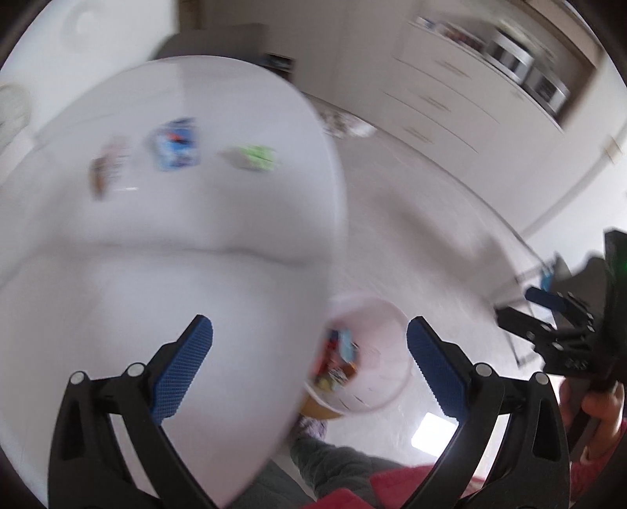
At which pixel can you see a blue wrapper, and how far away, in mm? If it isn't there, say "can't see it".
Answer: 176,145, 287 millimeters
Tell which is farther away: the spot at pixel 357,219 or the spot at pixel 185,140.
Answer: the spot at pixel 357,219
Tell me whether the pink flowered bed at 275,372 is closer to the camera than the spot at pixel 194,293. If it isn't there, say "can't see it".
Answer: can't see it
Of the two, the spot at pixel 500,353 and the spot at pixel 206,207, which is closest to the camera?
Answer: the spot at pixel 206,207
